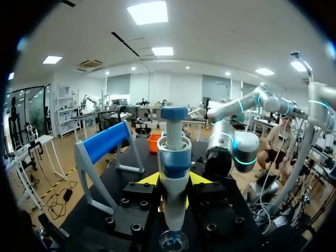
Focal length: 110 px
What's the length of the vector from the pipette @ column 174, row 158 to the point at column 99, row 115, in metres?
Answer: Roughly 1.89 m
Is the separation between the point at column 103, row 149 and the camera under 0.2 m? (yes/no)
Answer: No
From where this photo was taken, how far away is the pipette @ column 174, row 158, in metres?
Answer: Roughly 0.09 m
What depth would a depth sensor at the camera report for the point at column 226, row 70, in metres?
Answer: Roughly 3.74 m
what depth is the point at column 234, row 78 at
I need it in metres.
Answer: Roughly 4.74 m
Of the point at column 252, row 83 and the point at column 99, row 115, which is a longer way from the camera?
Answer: The point at column 252, row 83
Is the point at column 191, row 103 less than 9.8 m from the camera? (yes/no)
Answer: Yes
